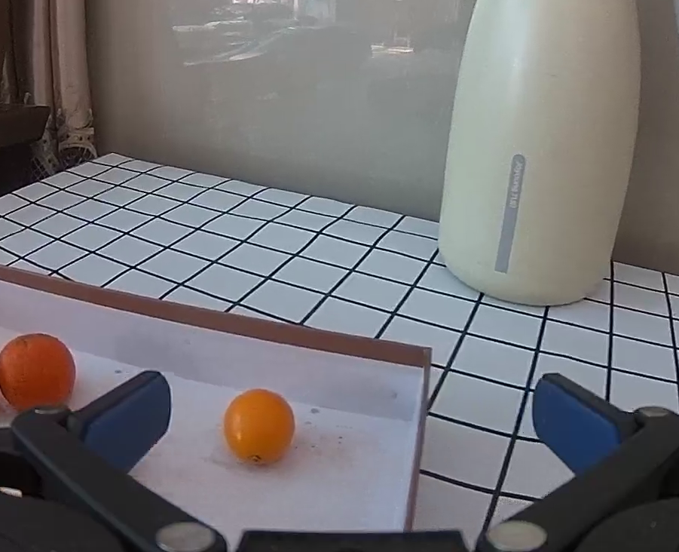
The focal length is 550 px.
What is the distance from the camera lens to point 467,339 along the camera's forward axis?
342mm

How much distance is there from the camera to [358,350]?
0.854 ft

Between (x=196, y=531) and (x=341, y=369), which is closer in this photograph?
(x=196, y=531)

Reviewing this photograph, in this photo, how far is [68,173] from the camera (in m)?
0.579

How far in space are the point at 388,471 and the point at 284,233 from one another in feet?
0.870

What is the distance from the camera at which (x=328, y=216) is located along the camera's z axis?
500 mm

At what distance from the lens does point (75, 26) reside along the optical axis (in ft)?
1.963

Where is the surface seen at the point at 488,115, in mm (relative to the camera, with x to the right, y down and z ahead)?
(95, -102, 339)

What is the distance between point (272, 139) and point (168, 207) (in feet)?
0.464

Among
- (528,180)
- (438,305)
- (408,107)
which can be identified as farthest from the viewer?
(408,107)

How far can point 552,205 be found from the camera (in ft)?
1.103

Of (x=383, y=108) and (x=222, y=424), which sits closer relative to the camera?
(x=222, y=424)

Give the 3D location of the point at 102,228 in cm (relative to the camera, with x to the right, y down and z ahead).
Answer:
(-20.6, -4.0, 45.8)

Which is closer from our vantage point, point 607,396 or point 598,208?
point 607,396

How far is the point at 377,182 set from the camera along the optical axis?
54.5cm

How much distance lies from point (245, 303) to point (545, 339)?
7.76 inches

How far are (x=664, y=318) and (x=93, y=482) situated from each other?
40.0cm

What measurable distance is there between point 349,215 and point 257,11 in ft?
0.776

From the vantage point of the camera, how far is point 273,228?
473 mm

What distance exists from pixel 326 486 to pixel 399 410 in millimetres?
54

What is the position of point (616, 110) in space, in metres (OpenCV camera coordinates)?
(0.175, -0.103, 0.314)

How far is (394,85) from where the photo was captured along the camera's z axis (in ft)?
1.636

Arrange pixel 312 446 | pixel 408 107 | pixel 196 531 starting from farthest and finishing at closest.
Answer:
pixel 408 107, pixel 312 446, pixel 196 531
